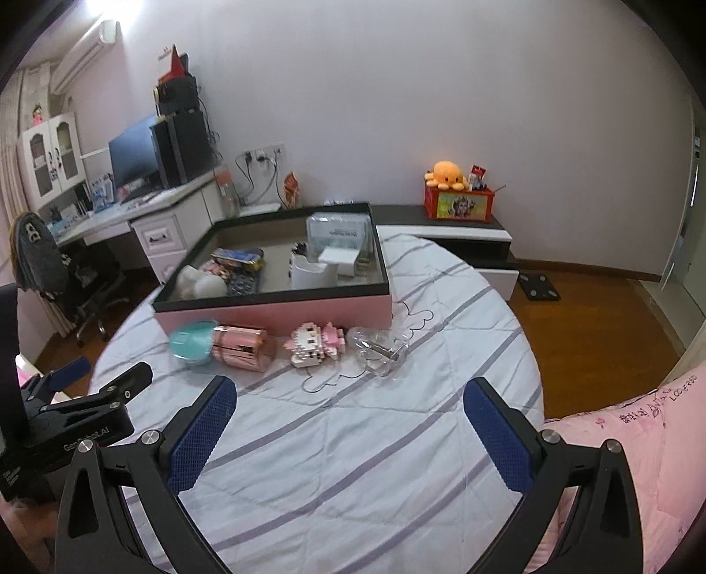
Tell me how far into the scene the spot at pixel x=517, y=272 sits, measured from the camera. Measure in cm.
It's roughly 113.9 cm from the lens.
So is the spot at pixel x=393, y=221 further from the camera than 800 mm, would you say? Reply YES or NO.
YES
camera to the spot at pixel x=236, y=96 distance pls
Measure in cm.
It's 105.6 cm away.
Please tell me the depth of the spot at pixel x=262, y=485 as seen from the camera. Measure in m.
It's roughly 0.169 m from the lens.
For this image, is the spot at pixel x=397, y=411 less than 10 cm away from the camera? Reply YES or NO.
NO
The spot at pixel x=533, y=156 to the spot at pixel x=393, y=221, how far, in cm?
The distance is about 95.2 cm.
